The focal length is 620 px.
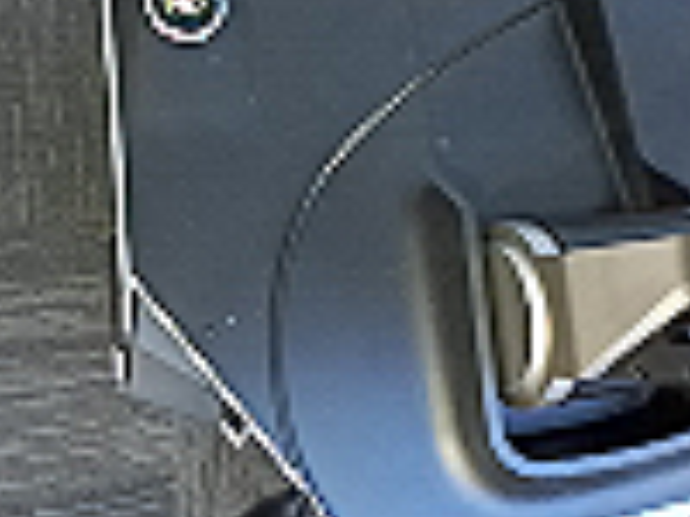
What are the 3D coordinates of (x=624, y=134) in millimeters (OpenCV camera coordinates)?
(248, -110, 537)

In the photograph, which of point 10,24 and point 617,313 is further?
point 10,24

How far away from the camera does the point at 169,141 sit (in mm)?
422

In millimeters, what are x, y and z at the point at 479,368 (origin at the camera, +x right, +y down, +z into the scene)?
(91, 75, 413)

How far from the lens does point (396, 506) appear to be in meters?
0.406

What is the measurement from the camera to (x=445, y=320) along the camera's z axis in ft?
1.405

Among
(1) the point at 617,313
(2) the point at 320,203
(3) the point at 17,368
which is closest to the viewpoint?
(1) the point at 617,313

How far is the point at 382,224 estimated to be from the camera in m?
0.448

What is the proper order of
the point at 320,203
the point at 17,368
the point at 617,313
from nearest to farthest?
the point at 617,313 → the point at 320,203 → the point at 17,368

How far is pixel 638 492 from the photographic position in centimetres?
45.1

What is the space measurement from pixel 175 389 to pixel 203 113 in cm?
20.1

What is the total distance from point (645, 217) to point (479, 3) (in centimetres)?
26.9

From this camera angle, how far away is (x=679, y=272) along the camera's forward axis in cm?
28.8

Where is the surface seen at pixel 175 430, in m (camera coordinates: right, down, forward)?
(-0.185, 0.190, 0.689)

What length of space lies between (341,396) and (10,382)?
0.416 meters

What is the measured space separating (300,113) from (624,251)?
246 millimetres

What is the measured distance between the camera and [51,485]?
2.139 ft

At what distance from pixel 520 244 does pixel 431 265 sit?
0.234 ft

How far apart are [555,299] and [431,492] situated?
0.522 ft

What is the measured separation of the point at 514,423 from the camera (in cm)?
47.1

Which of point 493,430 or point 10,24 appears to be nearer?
point 493,430

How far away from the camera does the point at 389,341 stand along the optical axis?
1.405 feet

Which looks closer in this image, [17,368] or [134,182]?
[134,182]
